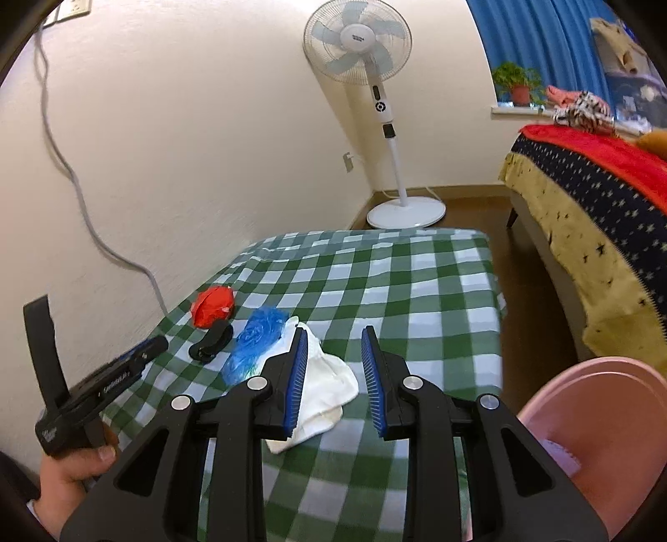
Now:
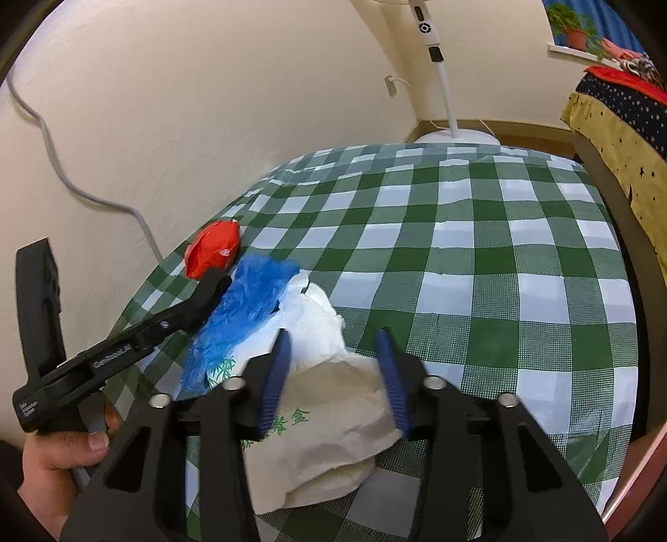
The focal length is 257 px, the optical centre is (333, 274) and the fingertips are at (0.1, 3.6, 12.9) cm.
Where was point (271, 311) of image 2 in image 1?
[277, 338]
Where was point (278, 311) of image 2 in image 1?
[281, 338]
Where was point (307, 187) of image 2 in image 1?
[280, 263]
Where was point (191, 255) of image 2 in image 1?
[198, 310]
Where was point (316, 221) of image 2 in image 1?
[288, 289]
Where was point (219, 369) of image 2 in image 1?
[250, 370]
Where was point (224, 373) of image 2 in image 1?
[251, 373]
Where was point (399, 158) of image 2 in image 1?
[345, 243]
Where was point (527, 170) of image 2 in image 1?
[433, 245]
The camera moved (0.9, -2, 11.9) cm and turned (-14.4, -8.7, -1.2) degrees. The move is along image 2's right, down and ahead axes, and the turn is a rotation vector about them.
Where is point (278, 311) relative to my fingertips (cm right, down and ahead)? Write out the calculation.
In image 1: (281, 338)
Lens distortion: too large to triangulate
Depth by eye ≈ 13.2 cm
Right of the camera = (x - centre x) × depth / focal length = (278 - 333) × 13.2 / 257 = -2.8 cm
Down from the camera = (y - centre y) × depth / focal length = (311 - 274) × 13.2 / 257 = 1.9 cm
Offset = (right, down, depth) - fingertips = (-2.8, 1.9, 13.2) - (0.1, 3.6, 12.9) = (-2.9, -1.7, 0.3) cm
Between the fingers? maybe
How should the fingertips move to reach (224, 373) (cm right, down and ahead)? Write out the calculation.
In image 1: (251, 373)
Lens distortion: large, but it has little effect on this depth
Corrected for the turn = (251, 373) rotated by (14.4, 8.7, 1.2) degrees = (295, 301)
Parallax in y = 301 - 373 = -72 px
Pixels from centre = 301 - 274 = 27 px
Depth = (focal length × move down - pixels from centre × move ahead) / parallax = (257 × (-2) - 27 × 11.9) / (-72) = (-514 - 321.3) / (-72) = -835.3 / (-72) = 11.6 cm
Right of the camera ≈ -5.6 cm
Down from the camera ≈ 5.1 cm
Offset = (right, down, depth) - fingertips = (-5.6, 5.1, 11.6) - (0.1, 3.6, 12.9) = (-5.7, 1.5, -1.3) cm
Between the fingers? no
